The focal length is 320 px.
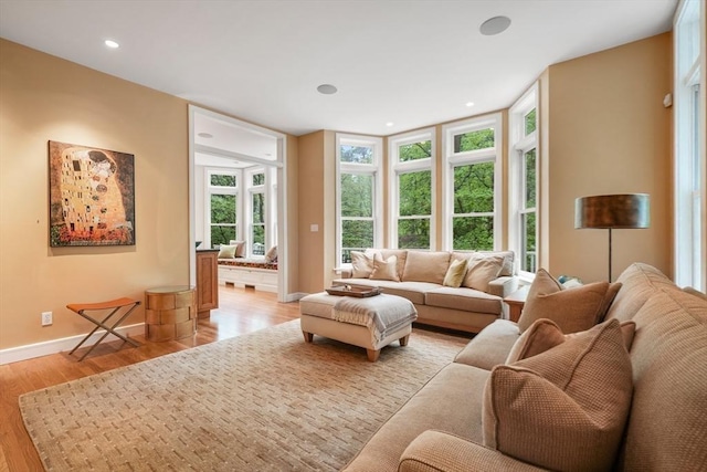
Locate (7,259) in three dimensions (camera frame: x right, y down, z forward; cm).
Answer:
(-307, 21, 287)

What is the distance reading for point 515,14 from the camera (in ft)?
8.35

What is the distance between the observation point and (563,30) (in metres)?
2.77

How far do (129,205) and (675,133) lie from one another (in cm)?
529

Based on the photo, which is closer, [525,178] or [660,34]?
[660,34]

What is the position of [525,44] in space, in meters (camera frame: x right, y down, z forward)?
(1.58, -1.76, 2.98)

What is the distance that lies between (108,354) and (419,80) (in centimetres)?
429

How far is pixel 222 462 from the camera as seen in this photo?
164 centimetres

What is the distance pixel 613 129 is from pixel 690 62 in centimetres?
66

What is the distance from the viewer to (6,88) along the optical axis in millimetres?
2846

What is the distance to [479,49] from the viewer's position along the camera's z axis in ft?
9.96

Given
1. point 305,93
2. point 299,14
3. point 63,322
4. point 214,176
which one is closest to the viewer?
point 299,14

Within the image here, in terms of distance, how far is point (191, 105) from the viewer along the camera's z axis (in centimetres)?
417

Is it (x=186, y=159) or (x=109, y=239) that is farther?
(x=186, y=159)

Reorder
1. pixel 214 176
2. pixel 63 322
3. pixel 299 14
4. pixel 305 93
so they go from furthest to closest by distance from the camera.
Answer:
pixel 214 176 > pixel 305 93 > pixel 63 322 > pixel 299 14

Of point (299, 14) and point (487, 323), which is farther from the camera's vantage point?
point (487, 323)

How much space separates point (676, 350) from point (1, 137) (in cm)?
450

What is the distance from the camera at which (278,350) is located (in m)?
3.18

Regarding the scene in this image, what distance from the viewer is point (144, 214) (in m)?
3.76

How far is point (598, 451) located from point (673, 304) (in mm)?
615

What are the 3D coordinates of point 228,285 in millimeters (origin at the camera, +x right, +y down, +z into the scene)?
(-2829, 1122, 7293)

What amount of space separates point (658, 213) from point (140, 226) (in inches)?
207

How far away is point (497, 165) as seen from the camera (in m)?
4.63
